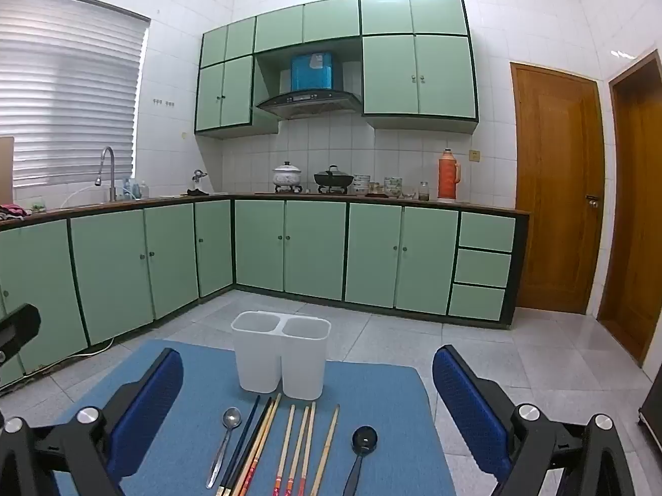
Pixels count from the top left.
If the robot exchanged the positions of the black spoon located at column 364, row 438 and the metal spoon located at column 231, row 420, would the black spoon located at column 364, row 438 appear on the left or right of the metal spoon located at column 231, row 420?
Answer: left
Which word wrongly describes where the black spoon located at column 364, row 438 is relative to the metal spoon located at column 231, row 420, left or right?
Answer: left
